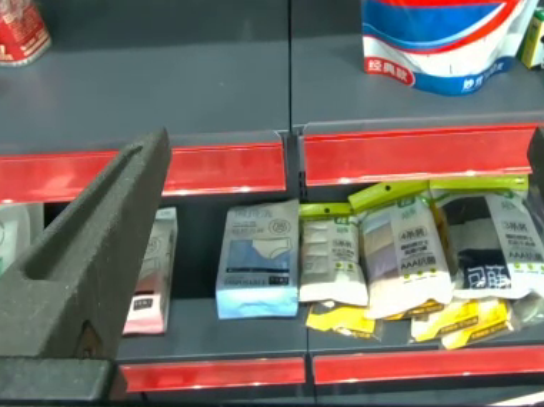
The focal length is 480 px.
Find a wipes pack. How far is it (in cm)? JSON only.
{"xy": [257, 269], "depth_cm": 71.5}
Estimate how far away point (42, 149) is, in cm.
37.0
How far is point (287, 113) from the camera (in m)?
0.385
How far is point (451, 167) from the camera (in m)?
0.371
